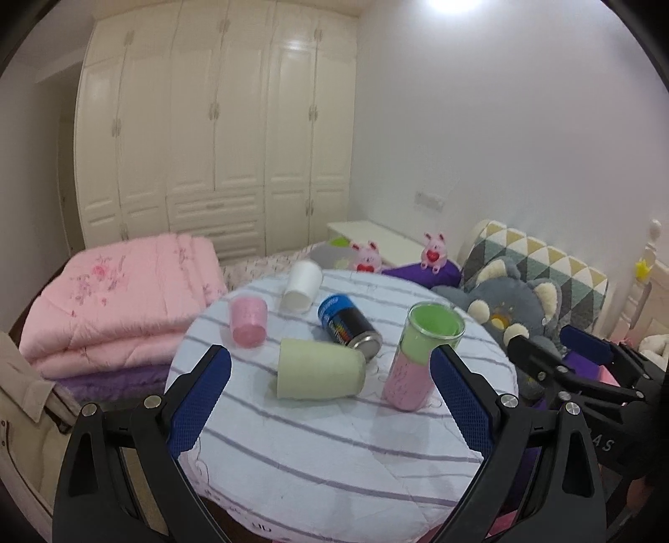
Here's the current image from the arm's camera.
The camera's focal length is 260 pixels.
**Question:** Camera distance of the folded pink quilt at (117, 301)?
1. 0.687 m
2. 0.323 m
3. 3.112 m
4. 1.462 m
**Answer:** 1

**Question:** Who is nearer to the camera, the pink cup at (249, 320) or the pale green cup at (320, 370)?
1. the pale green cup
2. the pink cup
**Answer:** 1

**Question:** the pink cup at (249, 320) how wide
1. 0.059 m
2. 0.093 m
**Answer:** 1

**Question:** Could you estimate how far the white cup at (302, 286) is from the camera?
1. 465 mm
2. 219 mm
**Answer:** 1

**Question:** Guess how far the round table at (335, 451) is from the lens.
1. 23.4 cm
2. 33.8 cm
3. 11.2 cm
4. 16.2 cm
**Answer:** 1

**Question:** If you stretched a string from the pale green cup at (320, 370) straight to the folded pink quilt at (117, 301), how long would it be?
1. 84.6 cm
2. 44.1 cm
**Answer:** 1

